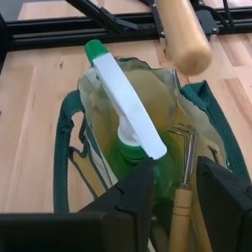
(1) The green spray bottle located at 131,133 right of the gripper? (Y/N)
Solution: N
(2) The green spray bottle located at 131,133 — how far ahead of the fingertips along the approach axis? Use a full sentence.
Solution: In the pointing direction, the distance still to close between the jaws and the green spray bottle located at 131,133 is 48 millimetres.
